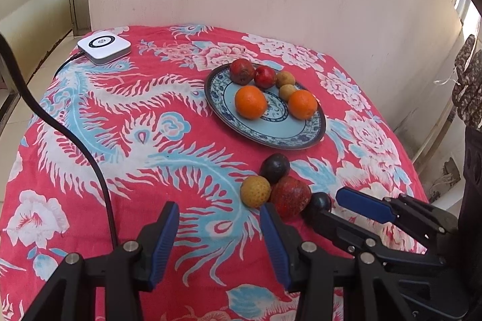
**Question:** If the photo is trimmed a little at a time from the top, which of the small yellow fruit at (255,190) or the orange at (249,101) gets cut off first?
a) the orange b) the small yellow fruit
**Answer:** a

**Question:** Cutting away the image from the top down, is the red fruit at (242,70) gone before the small yellow fruit at (255,190)?
a) no b) yes
**Answer:** b

